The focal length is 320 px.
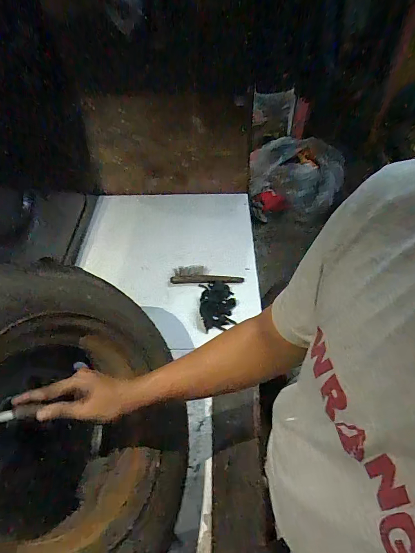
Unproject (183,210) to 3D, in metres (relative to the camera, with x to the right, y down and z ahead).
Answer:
(-0.085, -0.231, 1.120)

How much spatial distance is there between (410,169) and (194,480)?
2.118ft

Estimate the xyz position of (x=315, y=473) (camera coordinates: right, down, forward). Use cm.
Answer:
(10.2, 18.6, 30.4)

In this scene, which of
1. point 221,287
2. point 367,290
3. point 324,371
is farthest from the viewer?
point 221,287

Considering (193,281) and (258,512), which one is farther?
(193,281)

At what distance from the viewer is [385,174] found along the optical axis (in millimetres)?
266

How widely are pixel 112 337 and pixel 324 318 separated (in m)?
0.40

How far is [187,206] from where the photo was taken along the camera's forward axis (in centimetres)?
112.2

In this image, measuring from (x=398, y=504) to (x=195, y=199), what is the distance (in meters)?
1.03

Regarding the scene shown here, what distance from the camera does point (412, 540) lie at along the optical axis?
0.19 meters

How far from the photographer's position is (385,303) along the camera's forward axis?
229 millimetres

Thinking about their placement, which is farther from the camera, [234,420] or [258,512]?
[234,420]

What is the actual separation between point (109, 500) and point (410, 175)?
0.58 meters

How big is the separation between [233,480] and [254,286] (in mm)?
468

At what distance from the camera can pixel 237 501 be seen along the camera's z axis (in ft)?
2.02

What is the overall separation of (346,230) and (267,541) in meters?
0.59

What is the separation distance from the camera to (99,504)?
1.623 feet

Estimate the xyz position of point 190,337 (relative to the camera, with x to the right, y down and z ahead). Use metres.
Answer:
(-0.044, 0.156, 0.820)

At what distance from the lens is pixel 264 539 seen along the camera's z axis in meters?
0.58

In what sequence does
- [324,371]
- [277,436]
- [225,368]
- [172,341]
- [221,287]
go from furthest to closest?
1. [221,287]
2. [172,341]
3. [225,368]
4. [277,436]
5. [324,371]

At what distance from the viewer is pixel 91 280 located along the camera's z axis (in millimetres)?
566

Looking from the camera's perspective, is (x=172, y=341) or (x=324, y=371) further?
(x=172, y=341)

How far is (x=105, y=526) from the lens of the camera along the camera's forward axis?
1.530 ft
